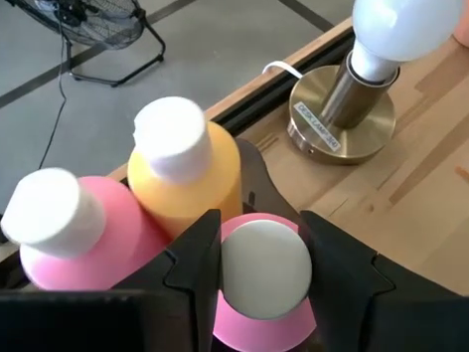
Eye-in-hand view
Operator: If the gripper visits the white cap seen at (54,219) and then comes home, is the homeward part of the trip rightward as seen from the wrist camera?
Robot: yes
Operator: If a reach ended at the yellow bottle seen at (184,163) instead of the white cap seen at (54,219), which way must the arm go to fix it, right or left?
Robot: left
